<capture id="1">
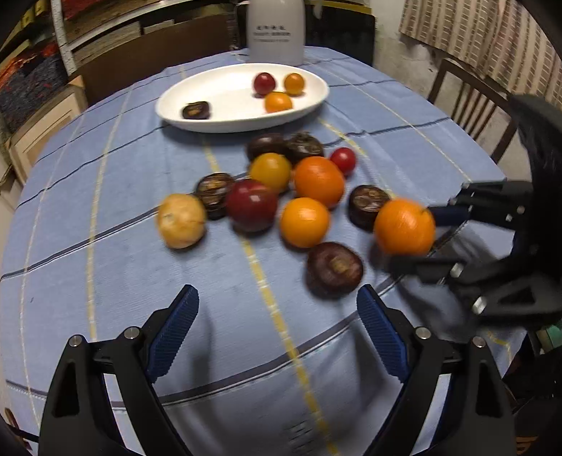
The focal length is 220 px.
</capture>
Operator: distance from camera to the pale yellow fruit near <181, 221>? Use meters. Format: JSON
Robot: {"answer_m": 0.148}
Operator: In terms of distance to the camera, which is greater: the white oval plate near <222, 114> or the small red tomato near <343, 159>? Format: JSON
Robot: {"answer": "white oval plate"}
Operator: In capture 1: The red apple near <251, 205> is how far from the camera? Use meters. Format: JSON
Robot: {"answer_m": 0.154}
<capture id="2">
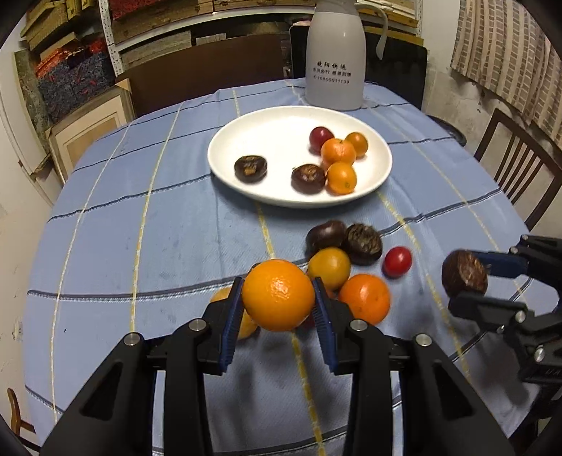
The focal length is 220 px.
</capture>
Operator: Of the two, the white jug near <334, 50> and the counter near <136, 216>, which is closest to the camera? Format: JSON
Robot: {"answer": "counter"}
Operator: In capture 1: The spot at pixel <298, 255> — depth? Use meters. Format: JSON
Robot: {"answer_m": 0.167}
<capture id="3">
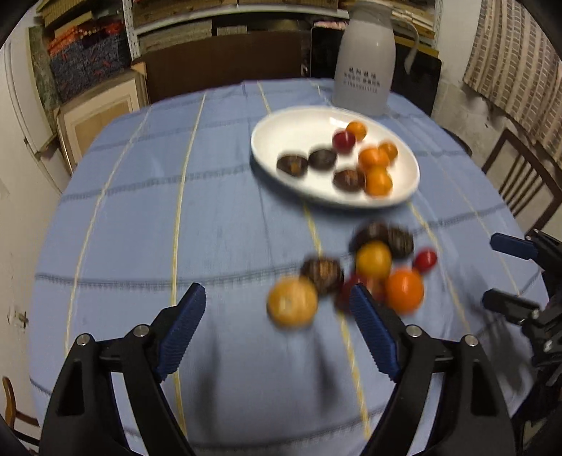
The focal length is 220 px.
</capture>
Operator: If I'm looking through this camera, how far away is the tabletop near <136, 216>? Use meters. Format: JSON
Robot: {"answer_m": 0.257}
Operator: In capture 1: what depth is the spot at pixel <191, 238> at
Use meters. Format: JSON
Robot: {"answer_m": 0.154}
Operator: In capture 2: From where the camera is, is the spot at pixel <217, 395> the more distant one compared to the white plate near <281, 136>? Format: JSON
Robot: {"answer": false}
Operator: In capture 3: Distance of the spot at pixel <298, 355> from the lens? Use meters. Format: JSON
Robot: {"answer_m": 0.169}
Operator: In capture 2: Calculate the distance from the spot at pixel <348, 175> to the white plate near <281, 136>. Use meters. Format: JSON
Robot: {"answer_m": 0.164}
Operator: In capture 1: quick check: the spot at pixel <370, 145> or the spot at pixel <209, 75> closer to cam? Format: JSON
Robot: {"answer": "spot at pixel <370, 145>"}
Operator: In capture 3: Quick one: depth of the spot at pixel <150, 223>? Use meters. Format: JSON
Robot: {"answer_m": 0.250}
